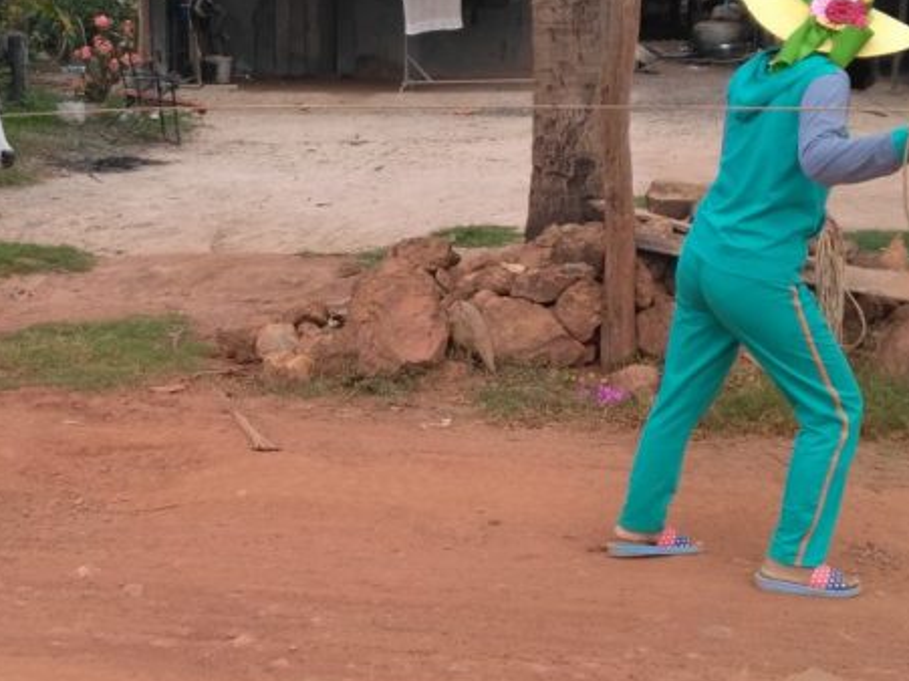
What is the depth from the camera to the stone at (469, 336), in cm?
748.8
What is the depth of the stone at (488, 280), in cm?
778.1
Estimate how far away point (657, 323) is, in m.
7.42
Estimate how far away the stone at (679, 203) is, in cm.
853.9
